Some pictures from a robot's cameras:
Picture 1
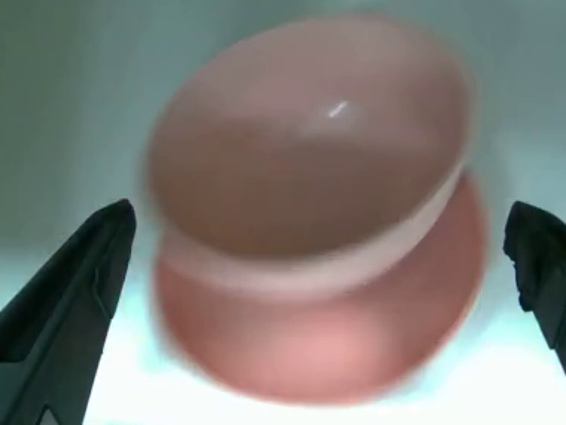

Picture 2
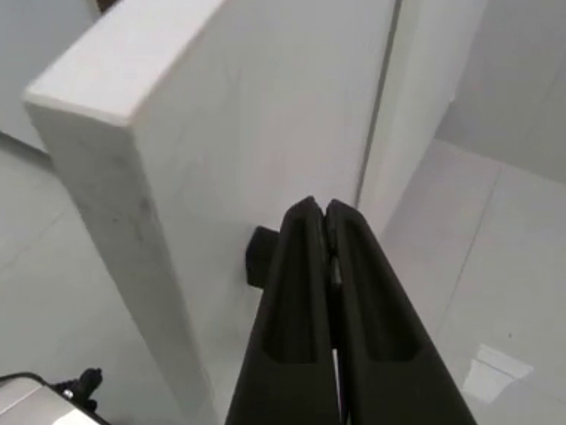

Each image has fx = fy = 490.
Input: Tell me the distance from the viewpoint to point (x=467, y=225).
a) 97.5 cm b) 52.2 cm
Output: a) 97.5 cm
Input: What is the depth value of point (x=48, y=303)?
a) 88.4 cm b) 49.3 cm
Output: a) 88.4 cm
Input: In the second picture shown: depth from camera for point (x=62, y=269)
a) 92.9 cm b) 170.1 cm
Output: a) 92.9 cm
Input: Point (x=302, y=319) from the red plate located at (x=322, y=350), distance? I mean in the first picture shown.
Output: 1.5 cm
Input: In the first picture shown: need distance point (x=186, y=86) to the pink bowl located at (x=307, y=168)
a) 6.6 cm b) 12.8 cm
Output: a) 6.6 cm
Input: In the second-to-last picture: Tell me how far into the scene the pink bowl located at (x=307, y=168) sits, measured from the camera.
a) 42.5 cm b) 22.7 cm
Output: b) 22.7 cm
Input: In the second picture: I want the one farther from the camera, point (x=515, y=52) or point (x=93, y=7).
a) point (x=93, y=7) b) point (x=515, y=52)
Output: b) point (x=515, y=52)
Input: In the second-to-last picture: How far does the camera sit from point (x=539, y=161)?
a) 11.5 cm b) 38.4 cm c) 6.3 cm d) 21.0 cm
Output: d) 21.0 cm
